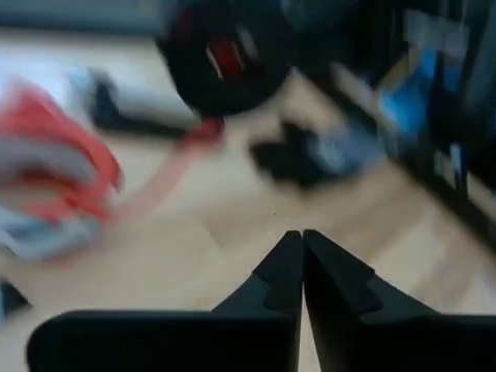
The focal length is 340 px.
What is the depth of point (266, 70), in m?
0.185
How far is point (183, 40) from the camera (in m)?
0.166
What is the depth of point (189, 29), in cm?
16.6
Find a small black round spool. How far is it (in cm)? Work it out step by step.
Location: (219, 96)
Edges: (171, 77), (291, 29)
Apparent span = √((291 − 171)² + (77 − 29)²) = 129 px
Physical span ≈ 7.2 cm
Depth = focal length × physical span ÷ apparent span = 340 × 7.2 ÷ 129 = 19.0 cm
